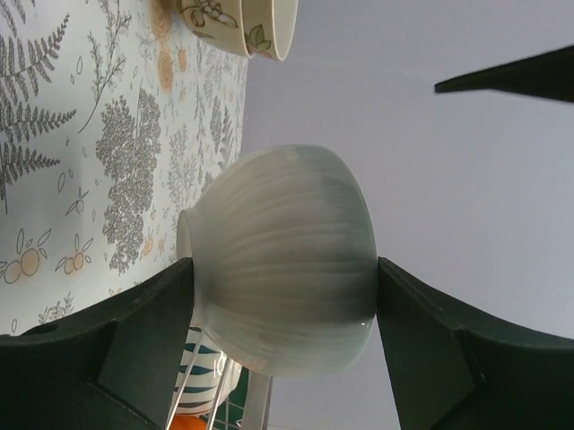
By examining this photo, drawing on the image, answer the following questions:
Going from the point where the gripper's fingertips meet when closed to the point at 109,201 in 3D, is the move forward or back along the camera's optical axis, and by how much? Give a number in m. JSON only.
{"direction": "forward", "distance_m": 0.071}

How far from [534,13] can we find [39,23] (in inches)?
28.03

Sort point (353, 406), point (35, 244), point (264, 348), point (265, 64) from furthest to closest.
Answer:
point (353, 406)
point (265, 64)
point (35, 244)
point (264, 348)

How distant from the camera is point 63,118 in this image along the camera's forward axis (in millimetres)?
169

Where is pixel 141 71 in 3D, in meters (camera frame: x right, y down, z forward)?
(-0.100, -0.101, 0.238)

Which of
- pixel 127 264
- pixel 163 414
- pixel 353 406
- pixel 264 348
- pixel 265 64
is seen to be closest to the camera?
pixel 163 414

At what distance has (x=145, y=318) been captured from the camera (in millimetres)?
93

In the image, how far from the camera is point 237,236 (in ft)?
0.430

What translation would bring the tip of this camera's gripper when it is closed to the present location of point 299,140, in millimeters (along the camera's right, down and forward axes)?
(23, -166, 508)

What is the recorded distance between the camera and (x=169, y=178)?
0.317 meters

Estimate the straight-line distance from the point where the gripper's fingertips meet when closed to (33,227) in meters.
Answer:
0.116

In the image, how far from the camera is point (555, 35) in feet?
1.898

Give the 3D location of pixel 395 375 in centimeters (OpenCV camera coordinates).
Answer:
(3.6, 5.2, 11.6)

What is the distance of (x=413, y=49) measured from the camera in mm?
602

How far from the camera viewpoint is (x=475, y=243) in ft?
2.231

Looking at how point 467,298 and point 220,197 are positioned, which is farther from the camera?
point 467,298

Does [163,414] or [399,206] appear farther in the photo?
[399,206]

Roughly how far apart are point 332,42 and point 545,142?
0.420 meters

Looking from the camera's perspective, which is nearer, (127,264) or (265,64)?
(127,264)

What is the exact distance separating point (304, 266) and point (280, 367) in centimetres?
4.2

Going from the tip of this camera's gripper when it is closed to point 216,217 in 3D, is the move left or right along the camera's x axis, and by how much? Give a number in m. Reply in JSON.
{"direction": "left", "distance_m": 0.026}

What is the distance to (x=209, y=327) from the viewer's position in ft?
0.462

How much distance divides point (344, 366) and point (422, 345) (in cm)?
5.5

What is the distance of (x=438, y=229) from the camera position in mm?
680

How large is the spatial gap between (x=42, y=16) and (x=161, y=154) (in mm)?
147

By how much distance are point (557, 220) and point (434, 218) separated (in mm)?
226

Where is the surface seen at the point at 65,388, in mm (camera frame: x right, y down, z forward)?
(-39, 30, 61)
